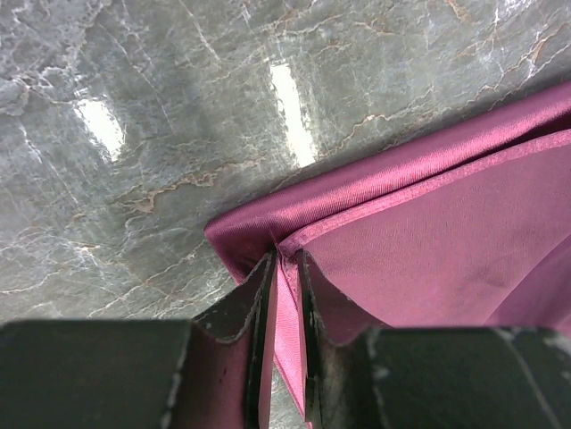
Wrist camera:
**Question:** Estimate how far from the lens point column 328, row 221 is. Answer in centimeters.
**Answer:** The depth of point column 328, row 221 is 14.5 centimetres.

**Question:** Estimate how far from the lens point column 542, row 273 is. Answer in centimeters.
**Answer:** The depth of point column 542, row 273 is 21.4 centimetres.

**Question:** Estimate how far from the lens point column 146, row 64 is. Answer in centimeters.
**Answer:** The depth of point column 146, row 64 is 10.6 centimetres.

